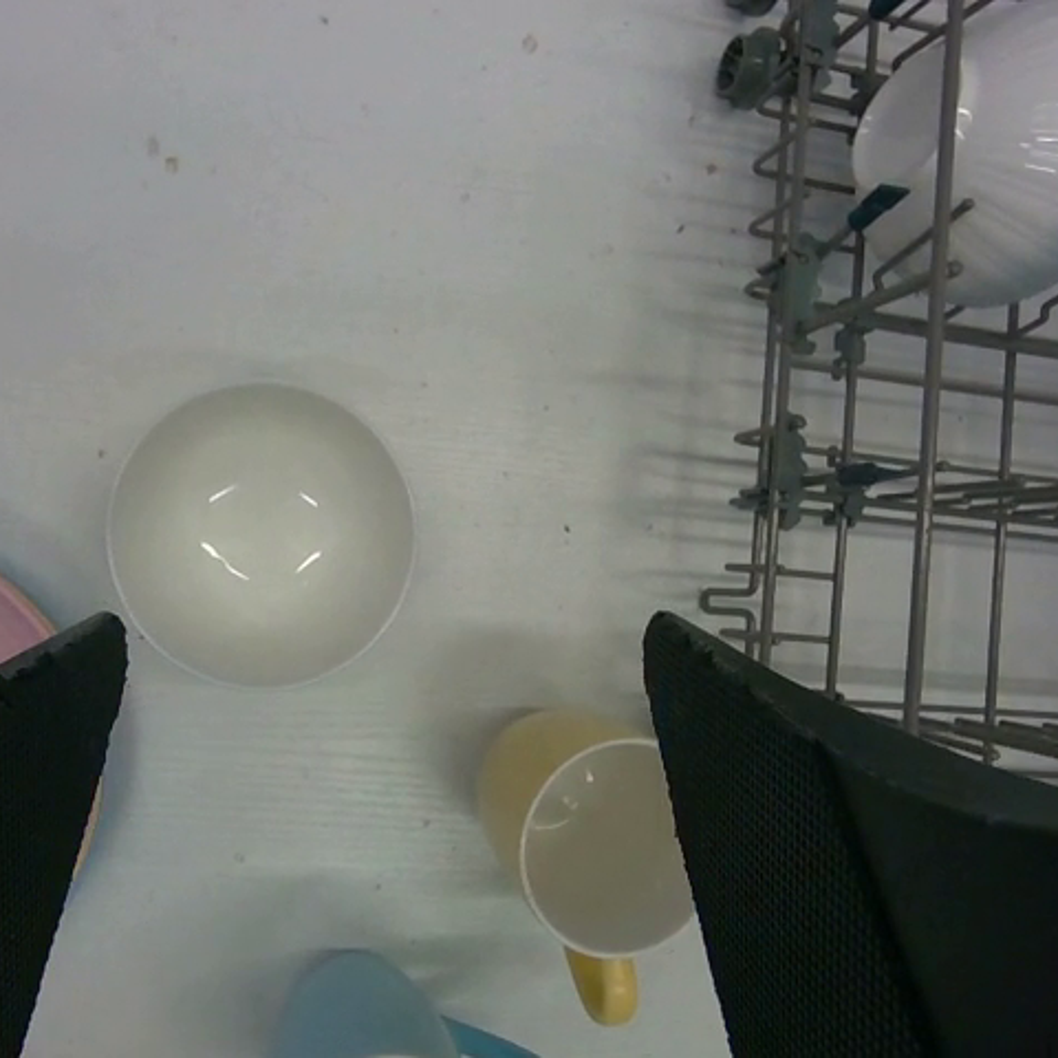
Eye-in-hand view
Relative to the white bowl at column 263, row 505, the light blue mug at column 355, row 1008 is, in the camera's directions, 1.8 inches to the right, 7.8 inches down and 2.0 inches back.
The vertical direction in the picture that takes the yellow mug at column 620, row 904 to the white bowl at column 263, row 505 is up.
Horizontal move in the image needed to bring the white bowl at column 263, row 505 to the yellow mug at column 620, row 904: right.
